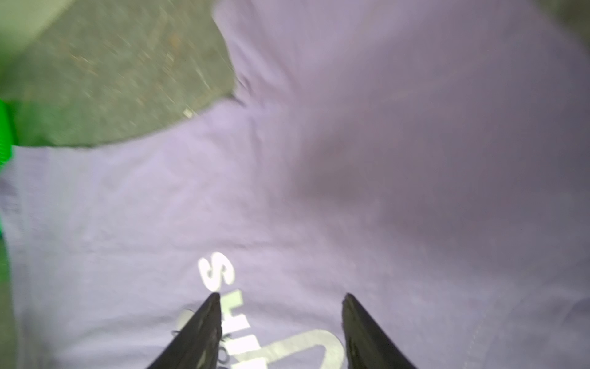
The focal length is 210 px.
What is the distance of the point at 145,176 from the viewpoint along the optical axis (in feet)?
0.694

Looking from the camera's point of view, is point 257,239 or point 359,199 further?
point 257,239

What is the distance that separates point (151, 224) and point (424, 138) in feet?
0.785

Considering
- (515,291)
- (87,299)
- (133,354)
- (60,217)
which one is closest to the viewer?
(515,291)

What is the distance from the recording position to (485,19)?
0.114 meters

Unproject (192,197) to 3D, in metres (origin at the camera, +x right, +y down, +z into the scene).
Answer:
(-0.082, 0.011, 0.188)

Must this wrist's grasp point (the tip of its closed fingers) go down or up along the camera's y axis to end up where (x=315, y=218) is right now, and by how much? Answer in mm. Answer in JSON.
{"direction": "up", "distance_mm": 28}

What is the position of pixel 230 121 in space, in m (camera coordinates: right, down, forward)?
(-0.044, -0.050, 0.175)

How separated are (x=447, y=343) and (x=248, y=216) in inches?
5.67

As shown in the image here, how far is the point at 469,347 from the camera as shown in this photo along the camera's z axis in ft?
0.371

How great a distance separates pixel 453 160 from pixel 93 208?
1.135 feet

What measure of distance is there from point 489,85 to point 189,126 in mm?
214

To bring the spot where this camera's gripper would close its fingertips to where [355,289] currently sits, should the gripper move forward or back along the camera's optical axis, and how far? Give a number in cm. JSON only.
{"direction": "forward", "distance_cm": 4.1}

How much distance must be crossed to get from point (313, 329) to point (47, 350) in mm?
378

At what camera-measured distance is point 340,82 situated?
0.466 ft

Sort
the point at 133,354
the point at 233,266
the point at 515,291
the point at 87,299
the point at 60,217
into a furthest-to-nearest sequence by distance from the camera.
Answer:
1. the point at 60,217
2. the point at 87,299
3. the point at 133,354
4. the point at 233,266
5. the point at 515,291

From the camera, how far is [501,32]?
0.111 m

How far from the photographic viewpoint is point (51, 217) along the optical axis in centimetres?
27.8

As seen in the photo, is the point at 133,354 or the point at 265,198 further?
the point at 133,354

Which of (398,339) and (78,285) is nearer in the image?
(398,339)

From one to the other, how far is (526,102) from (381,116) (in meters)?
0.068

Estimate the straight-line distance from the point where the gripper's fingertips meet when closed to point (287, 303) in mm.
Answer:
66

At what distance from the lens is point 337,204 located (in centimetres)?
14.1

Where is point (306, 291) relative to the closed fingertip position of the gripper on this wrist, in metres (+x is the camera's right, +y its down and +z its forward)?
(0.018, 0.021, 0.053)

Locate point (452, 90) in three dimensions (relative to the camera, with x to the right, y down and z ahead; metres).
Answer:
(0.098, -0.051, 0.118)

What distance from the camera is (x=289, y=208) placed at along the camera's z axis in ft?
0.504

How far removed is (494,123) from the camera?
111 mm
